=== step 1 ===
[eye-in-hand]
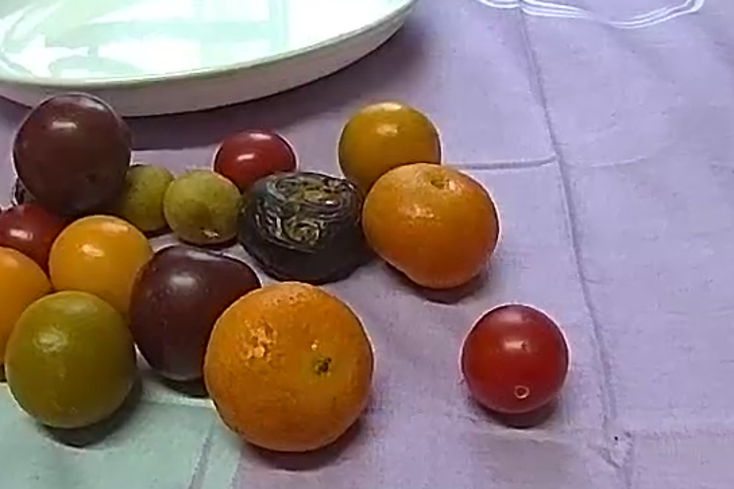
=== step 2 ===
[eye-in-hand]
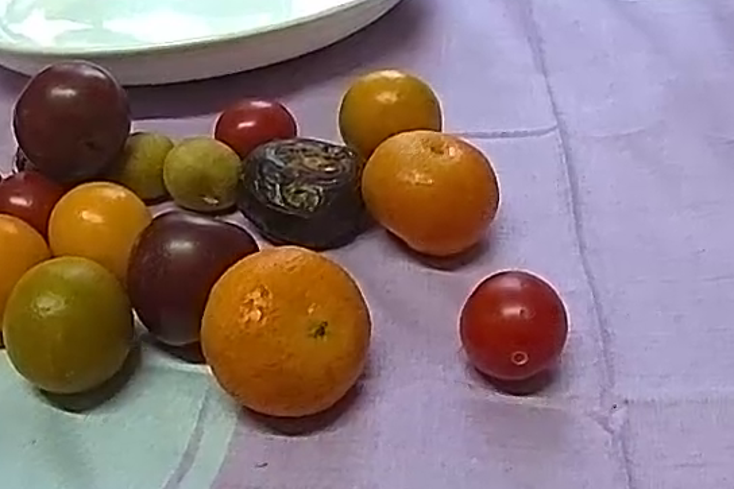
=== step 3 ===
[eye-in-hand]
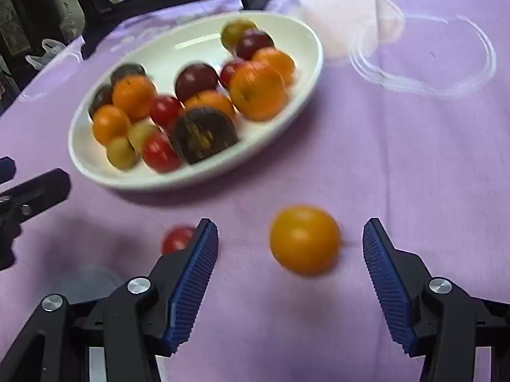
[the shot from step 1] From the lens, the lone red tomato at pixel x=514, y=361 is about 21.9 cm away.
